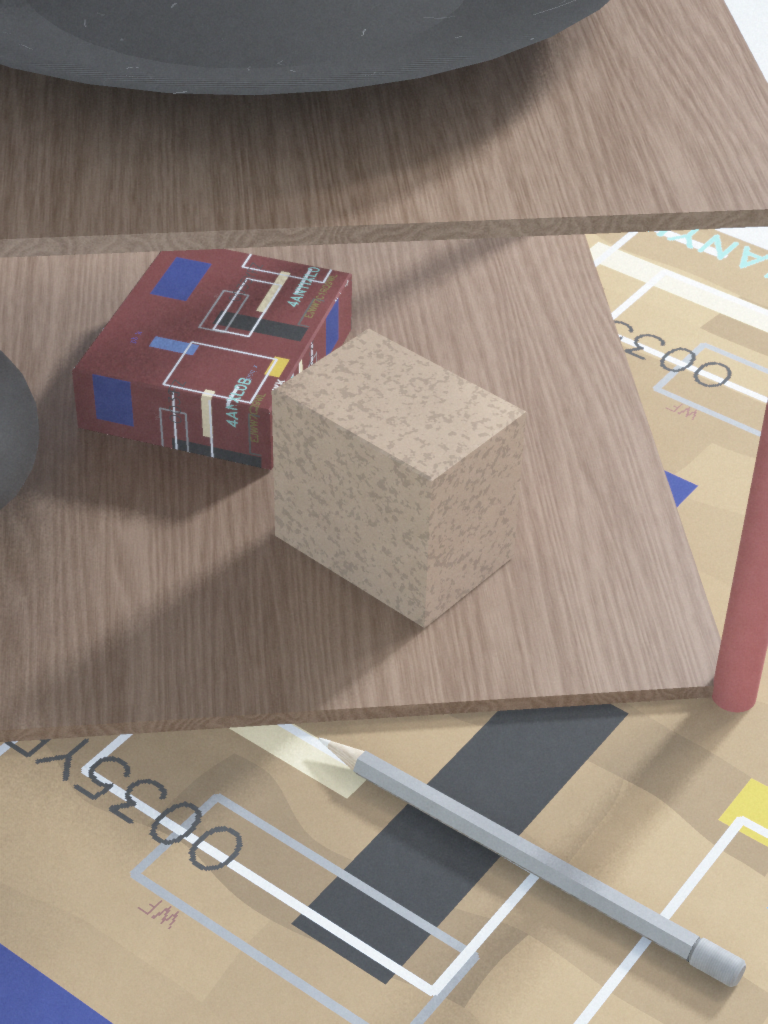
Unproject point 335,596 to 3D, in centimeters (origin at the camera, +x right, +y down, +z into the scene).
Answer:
(-1.6, 2.7, 60.9)

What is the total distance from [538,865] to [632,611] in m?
0.110

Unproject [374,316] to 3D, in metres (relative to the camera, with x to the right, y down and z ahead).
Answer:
(-0.004, -0.075, 0.728)

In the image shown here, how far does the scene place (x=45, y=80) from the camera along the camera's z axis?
0.512 m

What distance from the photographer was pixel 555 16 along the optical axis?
502 mm

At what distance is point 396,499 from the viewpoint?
1.885 ft

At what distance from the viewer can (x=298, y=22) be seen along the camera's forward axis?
53.2 cm

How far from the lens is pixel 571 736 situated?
1.879 ft

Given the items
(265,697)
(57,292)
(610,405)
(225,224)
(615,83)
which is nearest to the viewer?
(225,224)

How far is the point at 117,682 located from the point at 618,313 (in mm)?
270

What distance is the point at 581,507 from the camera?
64.5cm

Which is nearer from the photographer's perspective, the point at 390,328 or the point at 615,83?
the point at 615,83

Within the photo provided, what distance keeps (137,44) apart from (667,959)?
28.8cm

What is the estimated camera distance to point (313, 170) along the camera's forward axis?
48.0 cm

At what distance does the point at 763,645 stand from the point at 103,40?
0.847ft

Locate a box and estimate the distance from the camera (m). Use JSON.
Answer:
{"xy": [396, 474], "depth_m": 0.568}

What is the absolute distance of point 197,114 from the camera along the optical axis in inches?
19.68

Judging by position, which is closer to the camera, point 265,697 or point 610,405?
point 265,697
